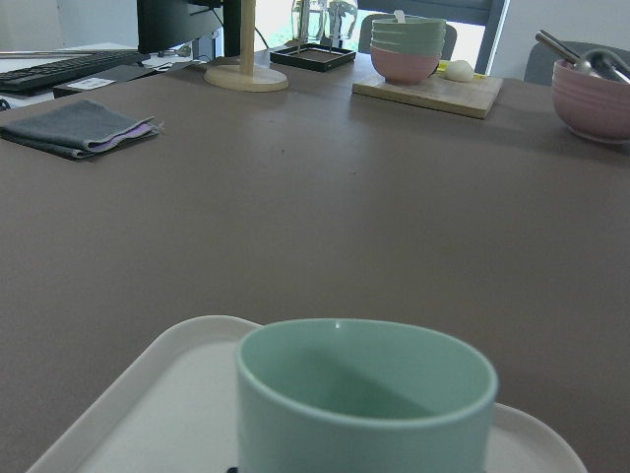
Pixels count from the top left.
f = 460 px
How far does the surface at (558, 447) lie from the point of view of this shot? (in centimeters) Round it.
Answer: 21 cm.
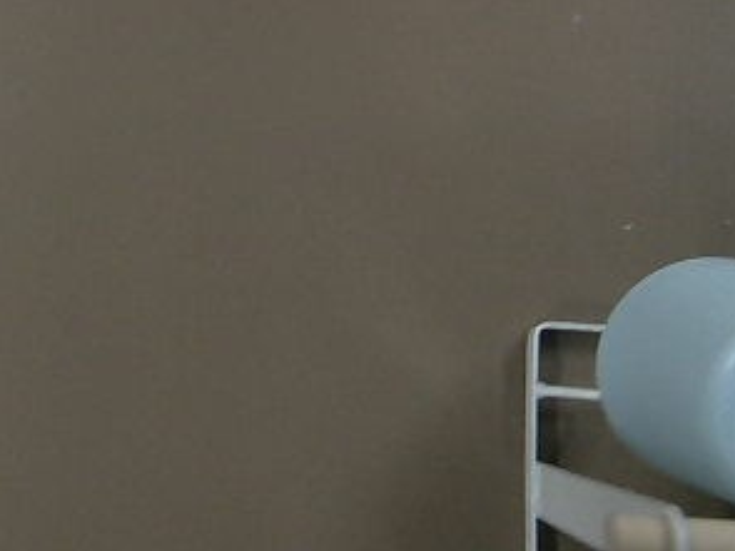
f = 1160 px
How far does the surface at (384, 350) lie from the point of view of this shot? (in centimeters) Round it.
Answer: 49 cm.
